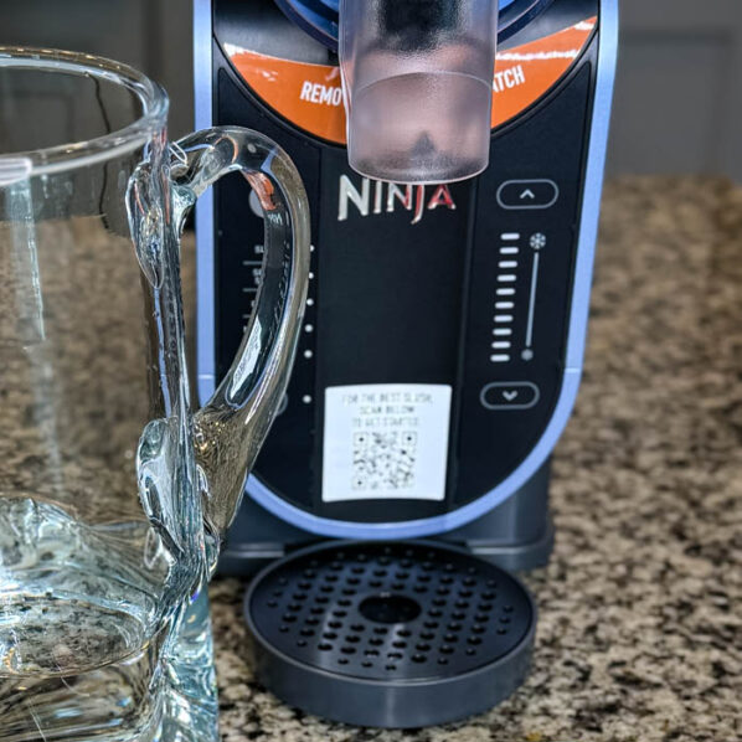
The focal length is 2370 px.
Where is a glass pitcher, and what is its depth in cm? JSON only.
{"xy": [16, 462], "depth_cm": 80.3}
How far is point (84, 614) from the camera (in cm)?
78.2
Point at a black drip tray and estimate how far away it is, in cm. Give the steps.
Pixel: (388, 633)
Edge pixels: (247, 623), (531, 640)
Size in pixels = sqrt((531 - 247)^2 + (640 - 623)^2) = 285 px
True size: about 10.5 cm
Depth = focal length * true size / size in pixels = 2370 * 10.5 / 285 = 87.3 cm
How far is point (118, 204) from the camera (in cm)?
70.6
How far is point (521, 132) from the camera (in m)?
0.837
